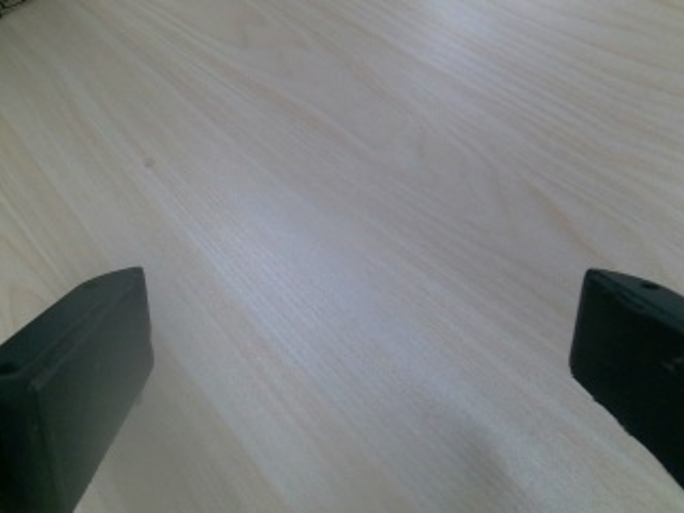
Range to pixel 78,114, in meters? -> Roughly 0.244 m.
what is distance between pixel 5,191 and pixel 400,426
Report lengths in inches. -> Roughly 8.5 in.
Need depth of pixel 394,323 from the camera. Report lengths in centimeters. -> It's about 16.8 cm away.
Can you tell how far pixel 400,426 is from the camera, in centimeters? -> That's 15.0 cm.
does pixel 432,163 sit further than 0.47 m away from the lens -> no
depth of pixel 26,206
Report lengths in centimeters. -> Close to 21.3 cm.
